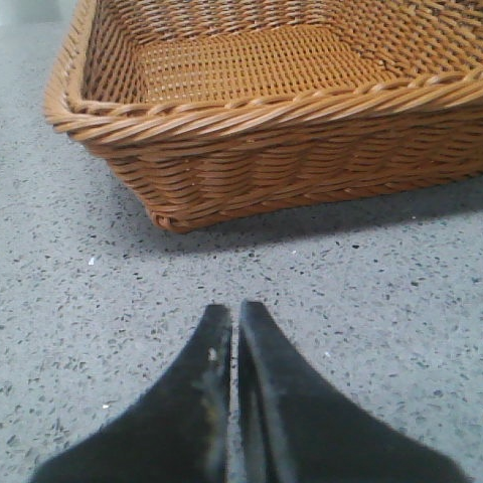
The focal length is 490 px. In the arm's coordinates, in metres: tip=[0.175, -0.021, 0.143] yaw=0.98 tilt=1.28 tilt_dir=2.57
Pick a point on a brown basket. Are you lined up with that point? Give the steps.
Brown basket: pixel (311, 151)
Spot straight below the gripper: (230, 445)
Offset right in the picture ≈ 0.031 m
Offset up in the picture ≈ 0.095 m
Picture right, in the arm's axes = (cos(yaw), sin(yaw)) = (cos(0.98), sin(0.98)) = (0.557, 0.830)
Picture up, in the arm's axes = (-sin(yaw), cos(yaw)) = (-0.830, 0.557)
Move = offset right * picture right + offset up * picture up = 0.031 * (0.557, 0.830) + 0.095 * (-0.830, 0.557) = (-0.062, 0.079) m
New position = tip + move = (0.175, -0.021) + (-0.062, 0.079) = (0.113, 0.058) m
Distance to move = sqrt((-0.062)^2 + 0.079^2) = 0.100 m
Lined up (within 0.02 m)? 0.100 >= 0.02, so no
